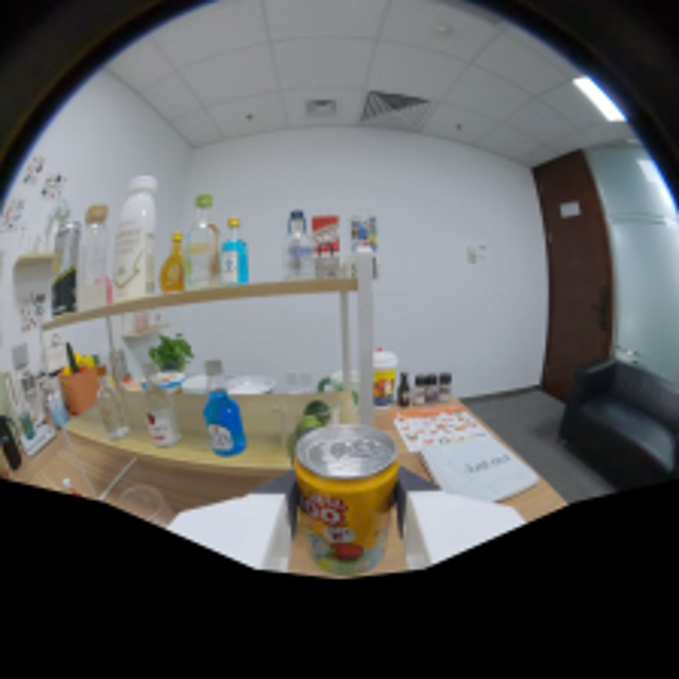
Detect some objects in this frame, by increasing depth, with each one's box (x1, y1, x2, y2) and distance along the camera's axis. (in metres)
white plastic bottle: [112, 176, 158, 303]; 0.194 m
clear glass bottle: [185, 194, 218, 291]; 0.202 m
blue liquid bottle: [203, 361, 246, 455]; 0.233 m
clear glass bottle: [142, 364, 182, 449]; 0.234 m
clear glass bottle: [221, 218, 249, 285]; 0.302 m
clear glass bottle: [282, 209, 315, 279]; 0.305 m
small yellow bottle: [161, 233, 185, 294]; 0.309 m
white book: [421, 436, 540, 503]; 0.378 m
white plate: [182, 376, 276, 394]; 0.671 m
small dark spice bottle: [424, 373, 440, 403]; 0.695 m
green potted plant: [149, 333, 194, 373]; 1.309 m

